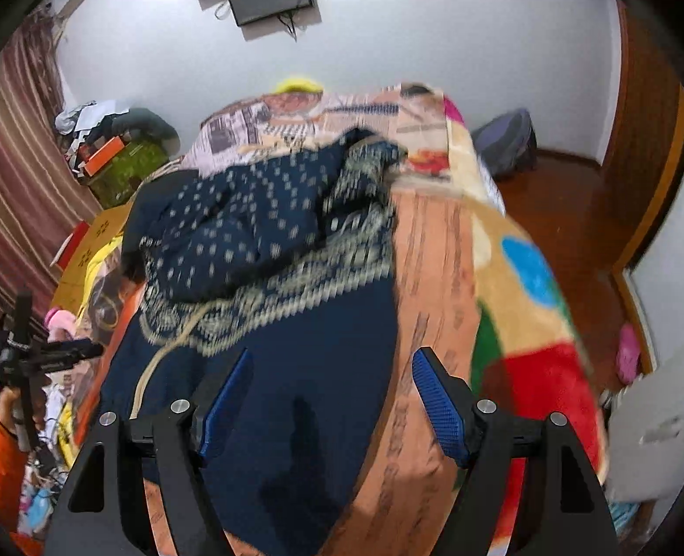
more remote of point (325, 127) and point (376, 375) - Point (325, 127).
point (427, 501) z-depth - 11.6 cm.
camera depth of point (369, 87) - 121.9 cm.
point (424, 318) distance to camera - 21.0 cm.
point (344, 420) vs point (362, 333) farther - Point (362, 333).
